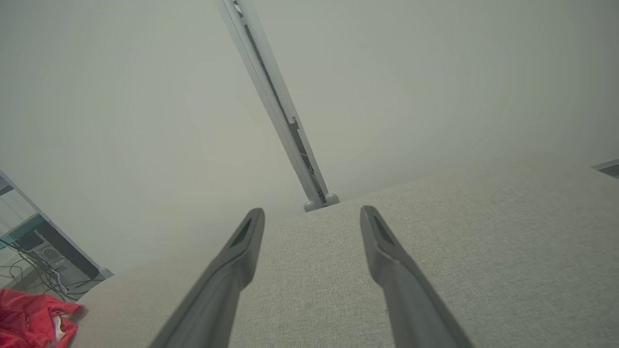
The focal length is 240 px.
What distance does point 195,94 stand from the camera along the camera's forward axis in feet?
2.059

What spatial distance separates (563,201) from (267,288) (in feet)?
1.252

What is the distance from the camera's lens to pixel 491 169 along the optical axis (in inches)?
14.80

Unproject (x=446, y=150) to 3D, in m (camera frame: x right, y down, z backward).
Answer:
(0.383, -0.119, -0.668)

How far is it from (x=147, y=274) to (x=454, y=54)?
0.850 metres

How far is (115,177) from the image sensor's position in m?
0.765

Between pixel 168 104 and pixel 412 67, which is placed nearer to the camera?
pixel 412 67

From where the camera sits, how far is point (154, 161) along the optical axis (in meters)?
0.731

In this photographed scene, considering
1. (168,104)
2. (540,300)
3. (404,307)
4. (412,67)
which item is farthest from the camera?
(168,104)

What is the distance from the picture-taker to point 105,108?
0.656 metres

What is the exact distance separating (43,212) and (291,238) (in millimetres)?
1070

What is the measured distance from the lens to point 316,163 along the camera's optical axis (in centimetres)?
71.6

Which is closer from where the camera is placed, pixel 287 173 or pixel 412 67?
pixel 412 67

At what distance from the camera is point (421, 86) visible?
58.9 cm

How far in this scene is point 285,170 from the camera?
2.383 ft

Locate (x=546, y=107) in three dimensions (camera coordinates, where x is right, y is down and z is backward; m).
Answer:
(0.607, -0.220, -0.589)

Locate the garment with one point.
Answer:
[33,321]

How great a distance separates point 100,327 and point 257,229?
0.501m
